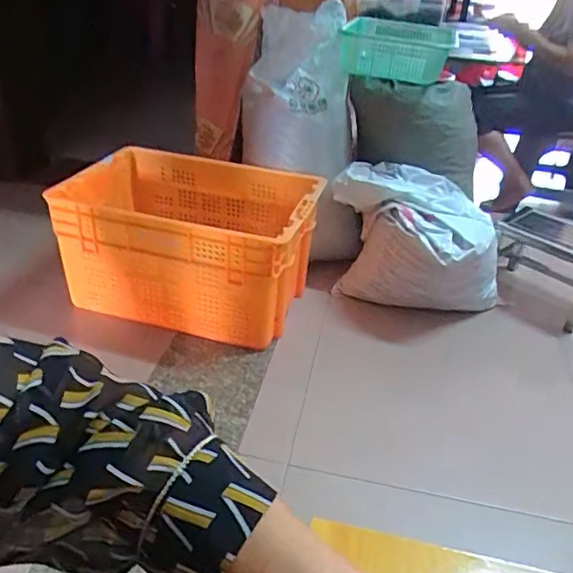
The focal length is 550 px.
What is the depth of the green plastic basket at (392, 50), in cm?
136.2
